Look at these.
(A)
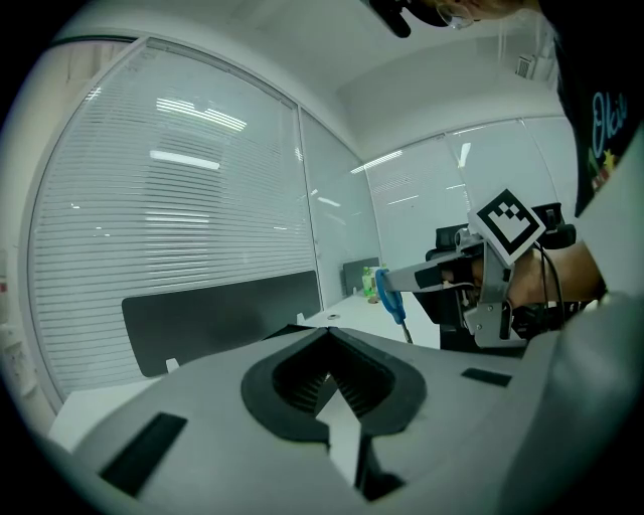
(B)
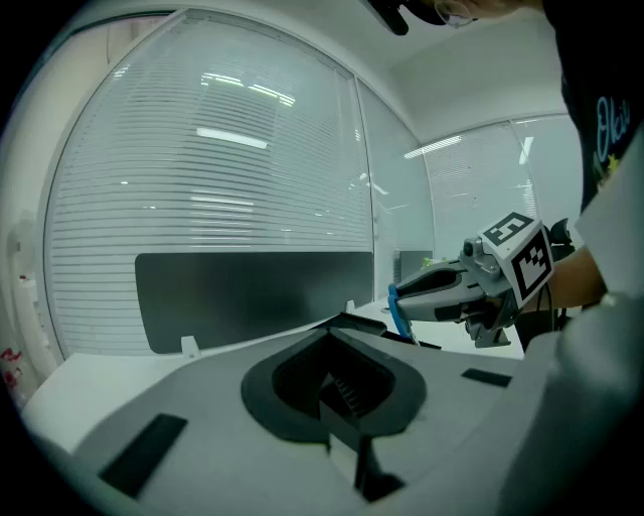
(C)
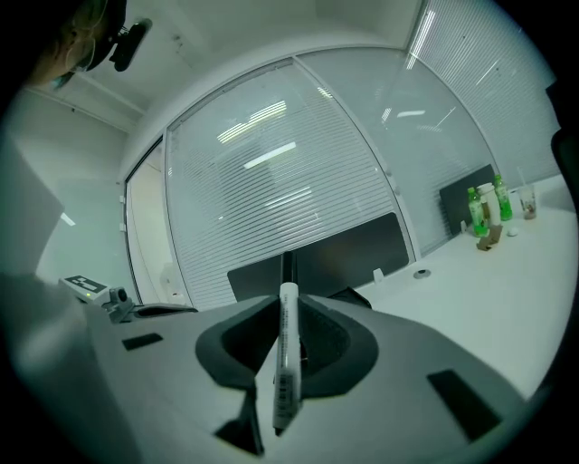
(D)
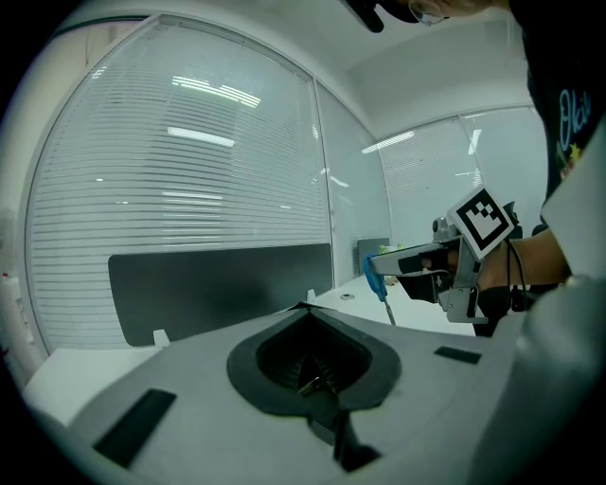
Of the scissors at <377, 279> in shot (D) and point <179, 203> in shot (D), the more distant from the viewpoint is point <179, 203> in shot (D).
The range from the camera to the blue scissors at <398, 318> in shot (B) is 6.2 inches.
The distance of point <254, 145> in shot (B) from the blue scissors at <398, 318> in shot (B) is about 22.9 inches.
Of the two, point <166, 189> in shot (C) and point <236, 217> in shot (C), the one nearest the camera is point <236, 217> in shot (C).
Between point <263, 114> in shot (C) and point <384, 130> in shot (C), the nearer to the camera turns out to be point <384, 130> in shot (C).
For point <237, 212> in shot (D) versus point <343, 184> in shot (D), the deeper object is point <343, 184> in shot (D).
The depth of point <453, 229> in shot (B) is 53.6 inches.
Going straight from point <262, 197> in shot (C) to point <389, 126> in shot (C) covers 30.3 inches.
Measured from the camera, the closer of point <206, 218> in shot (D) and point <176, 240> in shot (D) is point <176, 240> in shot (D).
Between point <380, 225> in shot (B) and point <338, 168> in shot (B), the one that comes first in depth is point <338, 168> in shot (B).
